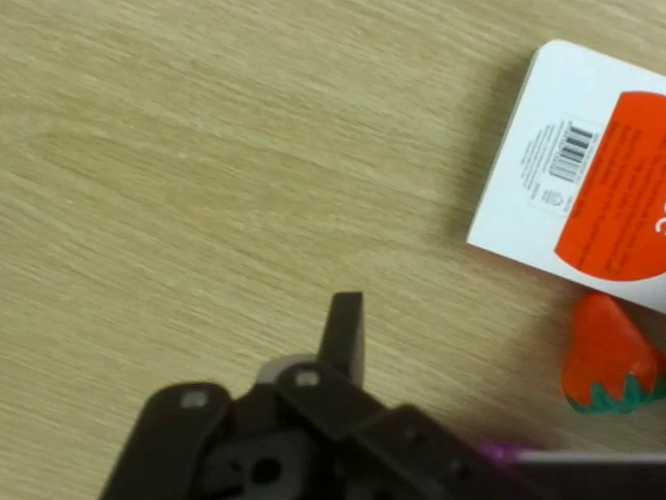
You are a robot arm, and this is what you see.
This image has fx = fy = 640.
(1) Tell me the distance between the camera and the spot at pixel (619, 314). Answer in inches. Digits only.
Solution: 10.0
(2) How much distance lies between the strawberry near (612, 351) and the spot at pixel (101, 379), point to point (inches)? Digits only.
Solution: 9.2
(3) From where the camera stands, is the spot at pixel (101, 379) or the strawberry near (612, 351) closer?
Solution: strawberry near (612, 351)
(4) Work out which of the spot at pixel (502, 61) and the spot at pixel (0, 209) is closer to the camera.
Solution: spot at pixel (502, 61)
(5) Tell me the depth offset from the spot at pixel (649, 302) to the spot at pixel (21, 417). Answer in inches. Digits only.
Solution: 2.9
